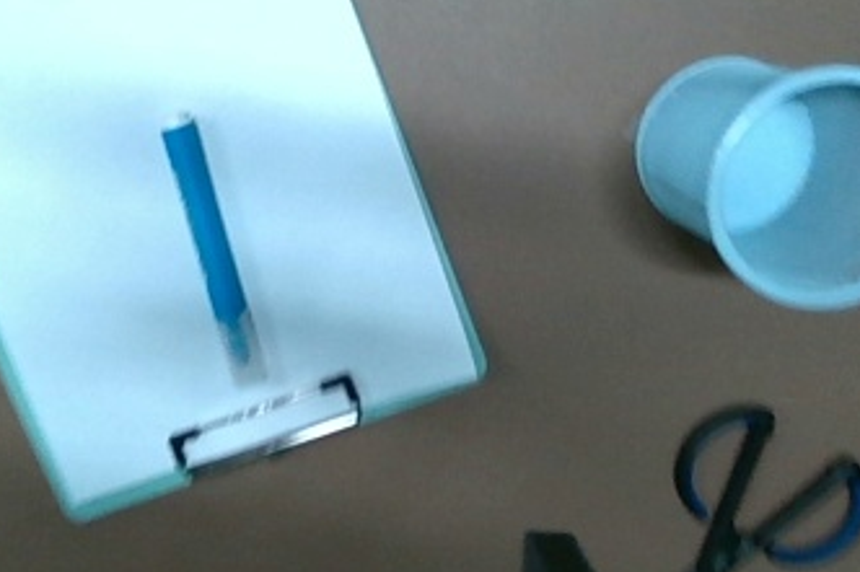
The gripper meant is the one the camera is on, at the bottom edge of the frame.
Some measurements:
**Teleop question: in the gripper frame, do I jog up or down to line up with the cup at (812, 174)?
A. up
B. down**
A. up

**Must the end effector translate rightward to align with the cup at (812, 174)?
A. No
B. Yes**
B. Yes

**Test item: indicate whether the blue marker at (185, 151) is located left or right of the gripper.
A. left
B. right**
A. left

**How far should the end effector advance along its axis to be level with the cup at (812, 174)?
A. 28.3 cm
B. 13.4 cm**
A. 28.3 cm

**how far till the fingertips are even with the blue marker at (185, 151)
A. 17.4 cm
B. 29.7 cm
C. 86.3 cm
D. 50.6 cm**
B. 29.7 cm

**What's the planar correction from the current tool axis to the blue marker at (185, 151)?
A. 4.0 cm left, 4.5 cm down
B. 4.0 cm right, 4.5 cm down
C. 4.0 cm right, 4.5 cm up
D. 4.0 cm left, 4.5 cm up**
D. 4.0 cm left, 4.5 cm up

